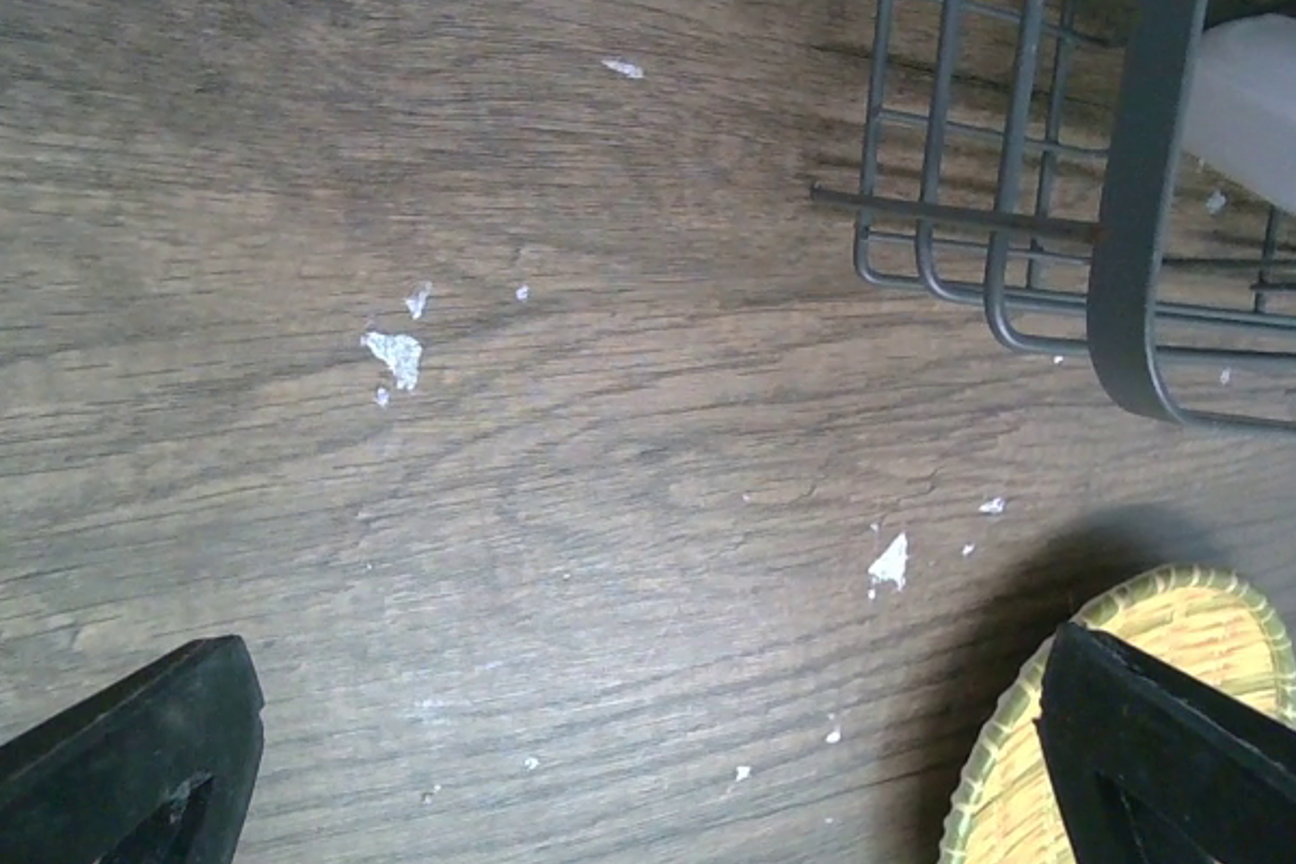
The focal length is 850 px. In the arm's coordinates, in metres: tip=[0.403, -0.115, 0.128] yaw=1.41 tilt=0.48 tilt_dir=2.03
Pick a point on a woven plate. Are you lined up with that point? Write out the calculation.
Woven plate: at (1199, 618)
Where the gripper would land: (454, 451)
Error right in the image ≈ 0.263 m
Error up in the image ≈ -0.089 m
Image right, in the arm's axes = (cos(yaw), sin(yaw)) = (cos(1.41), sin(1.41)) = (0.160, 0.987)
Image up, in the arm's axes = (-sin(yaw), cos(yaw)) = (-0.987, 0.160)
Move = error right × image right + error up × image up = 0.263 × (0.160, 0.987) + (-0.089) × (-0.987, 0.160) = (0.130, 0.245) m
Goal = tip + move = (0.403, -0.115) + (0.130, 0.245) = (0.533, 0.130) m
Distance to move = √(0.130² + 0.245²) = 0.277 m
Lined up (within 0.02 m)? 0.277 ≥ 0.02, so no
